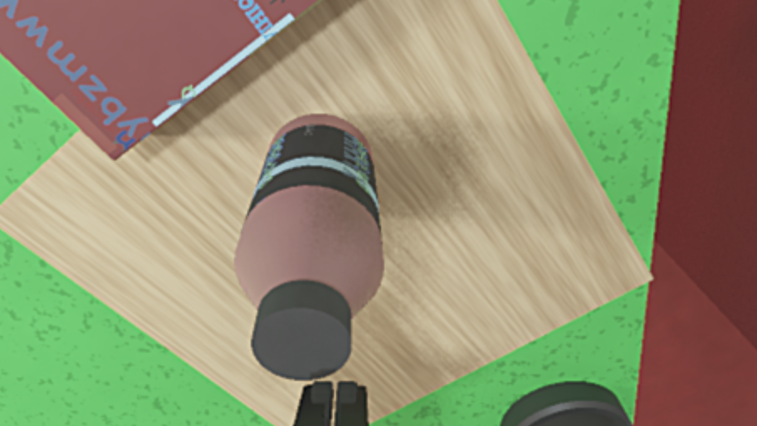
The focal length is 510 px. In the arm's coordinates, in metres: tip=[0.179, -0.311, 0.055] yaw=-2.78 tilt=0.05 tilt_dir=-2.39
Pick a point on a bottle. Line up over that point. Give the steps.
Bottle: pixel (311, 246)
Spot straight below the gripper: (336, 365)
Error right in the image ~ -0.008 m
Error up in the image ~ 0.028 m
Image right, in the arm's axes = (cos(yaw), sin(yaw)) = (cos(-2.78), sin(-2.78)) = (-0.935, -0.354)
Image up, in the arm's axes = (-sin(yaw), cos(yaw)) = (0.354, -0.935)
Move = error right * image right + error up * image up = -0.008 * (-0.935, -0.354) + 0.028 * (0.354, -0.935) = (0.017, -0.023) m
Goal = tip + move = (0.179, -0.311) + (0.017, -0.023) = (0.196, -0.334) m
Distance to move = sqrt(0.017**2 + (-0.023)**2) = 0.029 m
Lined up already (within 0.02 m)? 0.029 >= 0.02, so no
